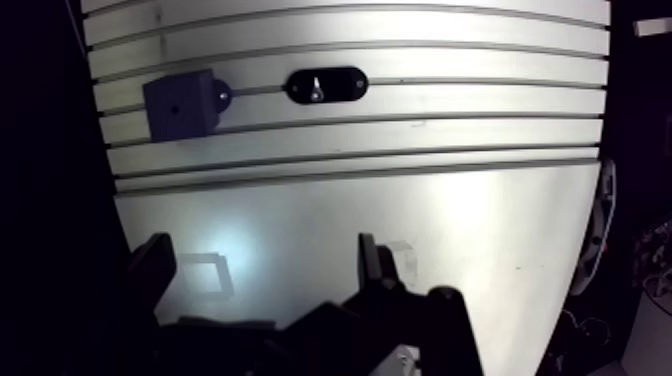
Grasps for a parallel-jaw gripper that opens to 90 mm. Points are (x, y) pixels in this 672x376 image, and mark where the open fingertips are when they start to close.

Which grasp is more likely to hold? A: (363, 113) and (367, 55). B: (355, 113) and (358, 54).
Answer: B

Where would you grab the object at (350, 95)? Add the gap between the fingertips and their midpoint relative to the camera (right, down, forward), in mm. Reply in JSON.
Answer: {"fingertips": [[337, 60], [338, 108]], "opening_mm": 63, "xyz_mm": [8, -146, 480]}

